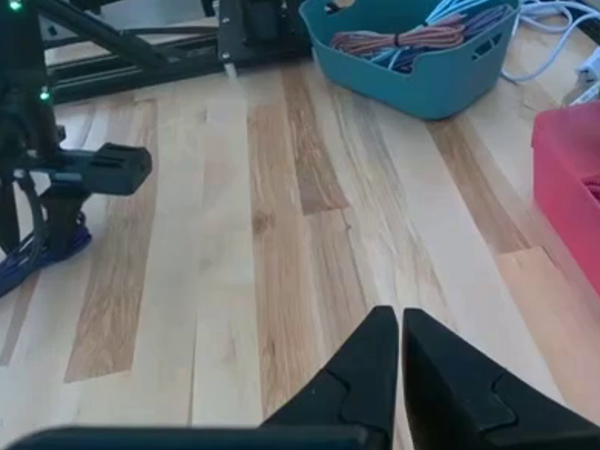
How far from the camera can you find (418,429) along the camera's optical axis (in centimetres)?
8.5

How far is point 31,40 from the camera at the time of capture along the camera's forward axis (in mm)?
352

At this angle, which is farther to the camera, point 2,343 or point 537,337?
point 2,343

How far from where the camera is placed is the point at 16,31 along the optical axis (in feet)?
1.117

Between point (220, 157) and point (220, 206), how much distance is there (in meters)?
0.073

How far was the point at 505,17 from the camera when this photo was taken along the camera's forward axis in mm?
451

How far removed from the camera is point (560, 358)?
28.9cm

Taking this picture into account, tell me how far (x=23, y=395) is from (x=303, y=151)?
0.980 feet

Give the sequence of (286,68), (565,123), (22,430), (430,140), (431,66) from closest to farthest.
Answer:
(22,430) < (565,123) < (431,66) < (430,140) < (286,68)

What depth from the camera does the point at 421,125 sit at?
485 millimetres

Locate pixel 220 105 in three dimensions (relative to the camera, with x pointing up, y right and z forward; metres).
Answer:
(0.134, -0.088, 0.581)

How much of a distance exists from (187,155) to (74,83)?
0.229m

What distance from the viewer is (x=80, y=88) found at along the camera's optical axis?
64.3 cm

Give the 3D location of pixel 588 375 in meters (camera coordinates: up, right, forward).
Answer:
(-0.090, 0.172, 0.278)

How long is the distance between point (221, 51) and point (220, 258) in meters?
0.319

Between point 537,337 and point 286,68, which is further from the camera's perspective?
point 286,68

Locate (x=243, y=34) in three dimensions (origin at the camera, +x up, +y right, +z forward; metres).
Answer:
(0.234, -0.068, 0.635)

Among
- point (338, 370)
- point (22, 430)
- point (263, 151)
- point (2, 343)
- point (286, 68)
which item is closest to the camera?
point (338, 370)

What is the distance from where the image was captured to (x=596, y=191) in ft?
1.165

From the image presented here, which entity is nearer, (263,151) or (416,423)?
(416,423)

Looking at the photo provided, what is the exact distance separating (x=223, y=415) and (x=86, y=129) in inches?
16.01

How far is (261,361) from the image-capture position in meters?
0.332

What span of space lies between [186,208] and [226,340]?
154 mm
